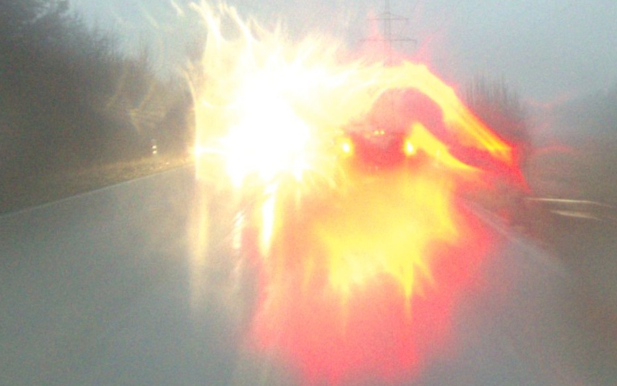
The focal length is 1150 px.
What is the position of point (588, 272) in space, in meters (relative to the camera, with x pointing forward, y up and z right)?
(12.21, -0.81, 3.00)

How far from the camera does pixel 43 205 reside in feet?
68.8

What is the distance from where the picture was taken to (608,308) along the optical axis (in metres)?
9.78

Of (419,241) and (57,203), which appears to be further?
(57,203)

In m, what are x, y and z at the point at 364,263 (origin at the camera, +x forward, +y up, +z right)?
(19.96, -1.15, 0.97)

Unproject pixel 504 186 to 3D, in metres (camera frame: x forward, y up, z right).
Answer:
(23.33, 0.12, 4.00)

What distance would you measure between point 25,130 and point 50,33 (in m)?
3.35

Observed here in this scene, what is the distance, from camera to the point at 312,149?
157 ft

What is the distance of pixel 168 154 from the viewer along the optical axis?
1517 inches

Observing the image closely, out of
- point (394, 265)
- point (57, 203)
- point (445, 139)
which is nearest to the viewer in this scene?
point (394, 265)

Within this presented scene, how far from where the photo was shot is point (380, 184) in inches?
787

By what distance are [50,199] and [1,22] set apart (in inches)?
610

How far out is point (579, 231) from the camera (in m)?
14.7

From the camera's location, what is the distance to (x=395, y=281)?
20.0 metres

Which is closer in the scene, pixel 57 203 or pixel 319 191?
pixel 319 191

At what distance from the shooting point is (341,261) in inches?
794

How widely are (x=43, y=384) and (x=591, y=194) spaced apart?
36.3ft

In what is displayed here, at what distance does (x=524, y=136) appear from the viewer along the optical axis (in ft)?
142

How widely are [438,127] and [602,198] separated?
22379 mm

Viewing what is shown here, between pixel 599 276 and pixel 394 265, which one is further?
pixel 394 265

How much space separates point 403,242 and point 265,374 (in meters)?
13.2

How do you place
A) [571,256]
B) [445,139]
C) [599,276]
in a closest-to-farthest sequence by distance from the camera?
[599,276], [571,256], [445,139]

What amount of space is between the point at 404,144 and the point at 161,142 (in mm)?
19431
